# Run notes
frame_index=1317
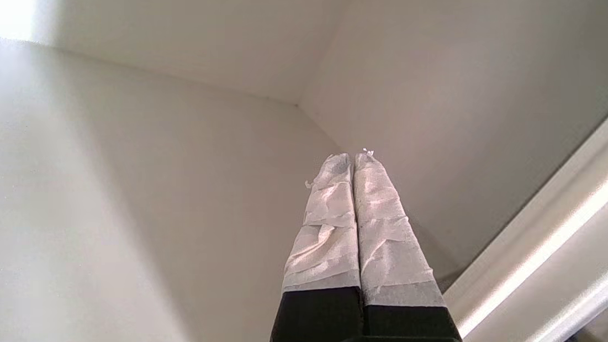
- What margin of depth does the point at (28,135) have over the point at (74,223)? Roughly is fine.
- Roughly 6 cm.
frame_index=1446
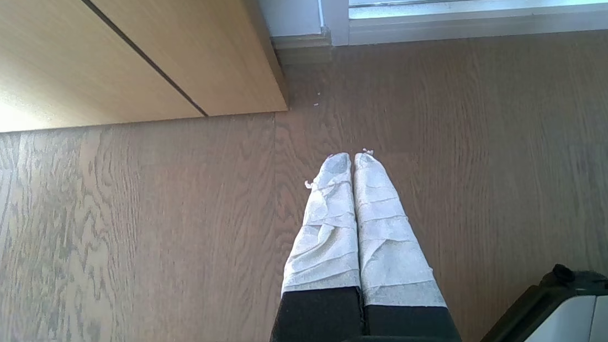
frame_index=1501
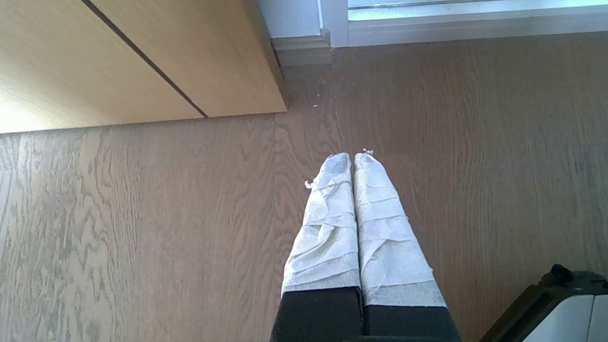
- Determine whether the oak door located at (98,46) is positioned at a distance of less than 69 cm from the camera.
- Yes.
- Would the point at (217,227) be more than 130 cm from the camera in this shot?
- No.
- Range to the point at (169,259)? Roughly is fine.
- Roughly 65 cm.
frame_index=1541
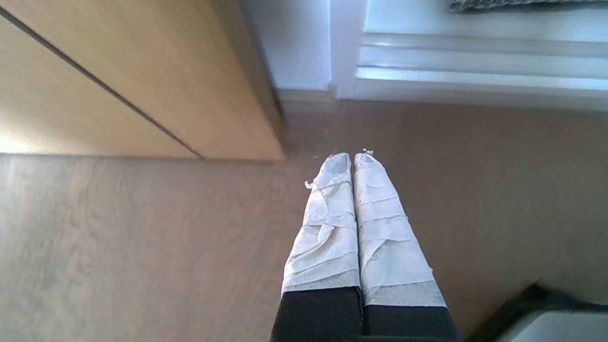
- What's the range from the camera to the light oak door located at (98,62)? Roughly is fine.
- Roughly 34 cm.
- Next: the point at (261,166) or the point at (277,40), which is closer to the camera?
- The point at (277,40).
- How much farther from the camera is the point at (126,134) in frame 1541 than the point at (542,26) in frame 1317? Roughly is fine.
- 9 cm.
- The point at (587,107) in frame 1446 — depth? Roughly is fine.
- Roughly 64 cm.
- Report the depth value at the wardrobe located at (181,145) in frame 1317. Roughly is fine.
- Roughly 46 cm.
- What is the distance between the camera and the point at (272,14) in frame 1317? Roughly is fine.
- Roughly 63 cm.
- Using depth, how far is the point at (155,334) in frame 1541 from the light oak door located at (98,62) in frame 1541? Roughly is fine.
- Roughly 49 cm.
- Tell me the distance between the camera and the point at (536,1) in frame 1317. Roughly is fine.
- Roughly 46 cm.
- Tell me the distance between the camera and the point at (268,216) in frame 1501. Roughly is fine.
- Roughly 65 cm.
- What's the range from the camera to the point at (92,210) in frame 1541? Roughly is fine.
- Roughly 68 cm.
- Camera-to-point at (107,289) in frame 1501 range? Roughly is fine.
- Roughly 65 cm.
